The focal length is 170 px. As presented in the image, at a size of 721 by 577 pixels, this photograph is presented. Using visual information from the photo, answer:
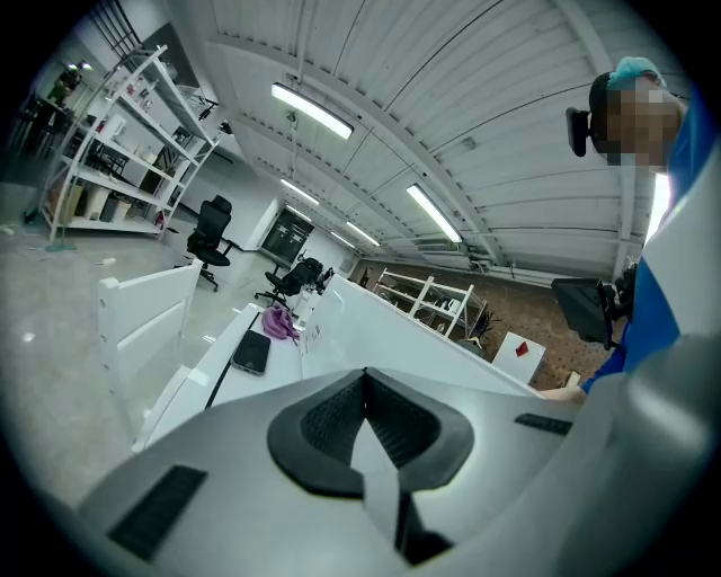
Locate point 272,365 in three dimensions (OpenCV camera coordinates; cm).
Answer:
(-20.7, 18.2, 34.4)

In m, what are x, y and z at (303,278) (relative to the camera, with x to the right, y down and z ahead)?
(-1.094, -0.139, 3.070)

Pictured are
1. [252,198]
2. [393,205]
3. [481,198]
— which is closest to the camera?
[481,198]

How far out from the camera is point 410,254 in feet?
14.908

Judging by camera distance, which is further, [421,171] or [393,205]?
[393,205]

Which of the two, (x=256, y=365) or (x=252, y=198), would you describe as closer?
(x=256, y=365)

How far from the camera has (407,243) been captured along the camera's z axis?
432.6 centimetres

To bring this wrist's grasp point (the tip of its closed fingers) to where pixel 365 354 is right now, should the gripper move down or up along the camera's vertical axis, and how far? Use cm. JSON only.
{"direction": "down", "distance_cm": 3.4}

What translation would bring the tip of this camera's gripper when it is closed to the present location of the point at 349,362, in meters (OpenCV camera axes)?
(-0.026, 0.055, 0.120)

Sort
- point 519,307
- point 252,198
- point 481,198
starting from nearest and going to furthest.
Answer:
1. point 481,198
2. point 519,307
3. point 252,198

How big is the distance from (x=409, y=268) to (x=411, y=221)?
5.575 feet

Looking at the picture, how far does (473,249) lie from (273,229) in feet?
16.296

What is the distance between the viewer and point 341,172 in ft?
10.169

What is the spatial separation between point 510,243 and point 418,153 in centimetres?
205.7

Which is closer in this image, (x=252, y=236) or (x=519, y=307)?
(x=519, y=307)

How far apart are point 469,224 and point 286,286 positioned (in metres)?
3.209

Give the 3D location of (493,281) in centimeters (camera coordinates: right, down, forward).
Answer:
(250.7, -9.9, 277.8)

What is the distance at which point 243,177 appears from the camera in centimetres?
386.0

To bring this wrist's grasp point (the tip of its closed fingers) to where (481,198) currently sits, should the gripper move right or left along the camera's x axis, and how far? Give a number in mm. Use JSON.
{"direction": "right", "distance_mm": 1611}

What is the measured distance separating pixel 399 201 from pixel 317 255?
8.858ft

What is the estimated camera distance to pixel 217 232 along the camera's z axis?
6.517 ft

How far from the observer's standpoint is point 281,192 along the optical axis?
4262 millimetres

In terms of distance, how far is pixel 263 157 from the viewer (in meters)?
3.542

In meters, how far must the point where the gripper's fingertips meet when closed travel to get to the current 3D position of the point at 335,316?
0.262

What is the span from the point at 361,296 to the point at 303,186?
5049mm

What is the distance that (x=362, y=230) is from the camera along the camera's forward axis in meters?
4.647

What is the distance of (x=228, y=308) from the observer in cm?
192.5
